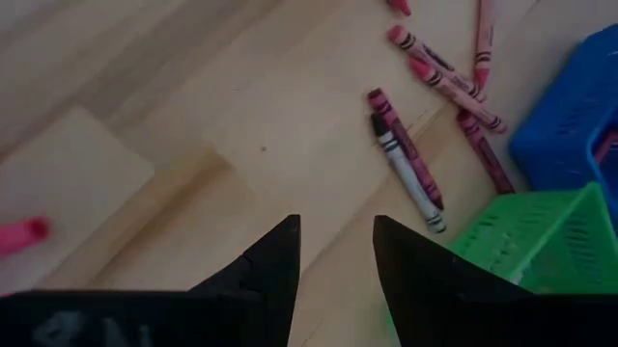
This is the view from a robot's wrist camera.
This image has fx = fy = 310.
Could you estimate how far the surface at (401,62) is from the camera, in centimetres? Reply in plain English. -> Estimated at 18.9 cm.
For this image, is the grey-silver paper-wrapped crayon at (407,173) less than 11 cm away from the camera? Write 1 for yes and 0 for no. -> 0
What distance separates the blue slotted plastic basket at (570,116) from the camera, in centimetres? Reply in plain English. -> It's about 19.9 cm away.
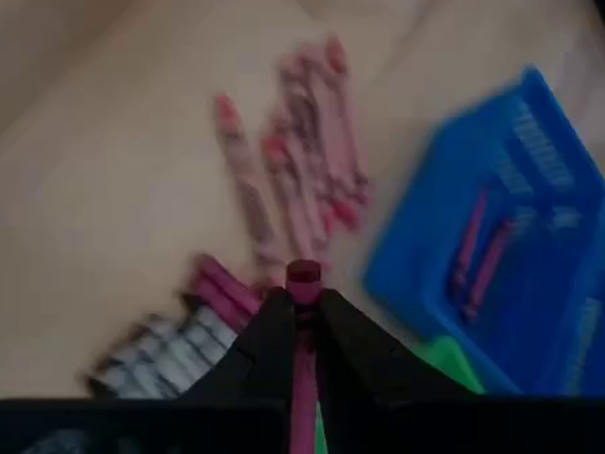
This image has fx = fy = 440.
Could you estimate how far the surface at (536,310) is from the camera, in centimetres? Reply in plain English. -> Estimated at 27.4 cm.
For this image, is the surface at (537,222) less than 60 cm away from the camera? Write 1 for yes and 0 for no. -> 1
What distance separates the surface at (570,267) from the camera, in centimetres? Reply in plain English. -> It's about 27.8 cm away.
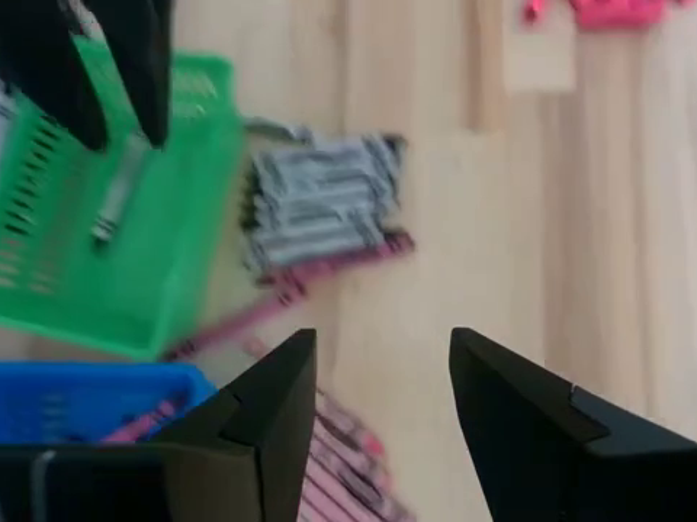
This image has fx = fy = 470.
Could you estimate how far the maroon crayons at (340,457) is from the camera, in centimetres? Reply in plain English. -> Estimated at 24.0 cm.
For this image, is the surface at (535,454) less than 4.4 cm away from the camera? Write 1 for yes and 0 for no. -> 0
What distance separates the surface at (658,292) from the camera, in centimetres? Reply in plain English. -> It's about 24.5 cm away.
